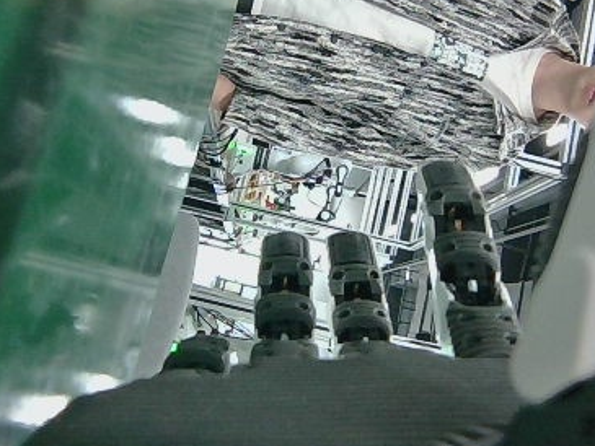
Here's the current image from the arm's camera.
Question: Which is nearest the camera out of pixel <304, 342> and pixel <462, 129>?
Answer: Pixel <304, 342> is closer.

Question: Range to pixel <83, 443>?
Answer: It's roughly 106 millimeters from the lens.

Question: which of pixel <256, 441> and pixel <447, 10> does the camera see from farther away
Answer: That's pixel <447, 10>.

Question: Could you estimate how far pixel <72, 412> is from the camera?
Answer: Pixel <72, 412> sits about 113 millimeters away.

Question: camera to pixel <405, 432> distance pls
Answer: Pixel <405, 432> sits about 102 millimeters away.

Question: What's the as-the-crow-flies distance from pixel <72, 412> to pixel <256, 441>?
Answer: ~29 millimeters

Question: Estimate, in the real 3D scene, the distance from pixel <83, 443> to pixel <405, 432>.
Answer: Straight line: 43 millimeters.

